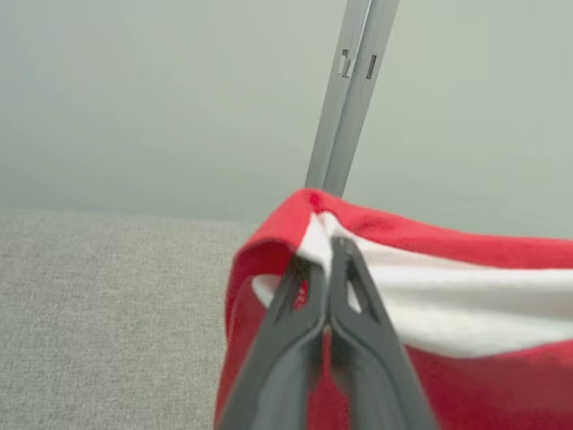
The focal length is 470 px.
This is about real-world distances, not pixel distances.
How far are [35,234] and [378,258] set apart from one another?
32.4cm

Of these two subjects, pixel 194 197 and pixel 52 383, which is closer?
pixel 52 383

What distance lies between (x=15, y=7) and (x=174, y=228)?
36.9 centimetres

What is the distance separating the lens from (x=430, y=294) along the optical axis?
11.0 cm

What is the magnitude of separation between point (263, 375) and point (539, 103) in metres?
0.846

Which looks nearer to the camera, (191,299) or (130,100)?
(191,299)

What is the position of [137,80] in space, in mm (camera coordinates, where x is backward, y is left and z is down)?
(-624, 194, -175)

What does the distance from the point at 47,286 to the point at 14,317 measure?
0.032 meters

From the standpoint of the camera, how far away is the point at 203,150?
687 millimetres

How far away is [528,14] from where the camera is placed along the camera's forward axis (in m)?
0.696

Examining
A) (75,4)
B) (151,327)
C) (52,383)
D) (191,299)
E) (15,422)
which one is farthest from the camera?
(75,4)

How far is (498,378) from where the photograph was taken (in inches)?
4.80

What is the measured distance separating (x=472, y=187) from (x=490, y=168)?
4.5 centimetres

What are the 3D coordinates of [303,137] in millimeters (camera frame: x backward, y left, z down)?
(-711, -26, -116)

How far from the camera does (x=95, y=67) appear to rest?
607 mm

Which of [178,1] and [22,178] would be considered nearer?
[178,1]

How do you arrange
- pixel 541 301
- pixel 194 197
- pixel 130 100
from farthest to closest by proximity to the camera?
pixel 194 197
pixel 130 100
pixel 541 301

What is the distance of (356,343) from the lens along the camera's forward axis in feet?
0.247

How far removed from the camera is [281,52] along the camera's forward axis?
0.646 metres

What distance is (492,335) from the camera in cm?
11.4

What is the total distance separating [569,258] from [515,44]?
2.319 ft

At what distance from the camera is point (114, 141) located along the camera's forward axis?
65.4 cm

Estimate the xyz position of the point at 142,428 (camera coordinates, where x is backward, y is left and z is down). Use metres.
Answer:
(-0.223, 0.069, 0.102)
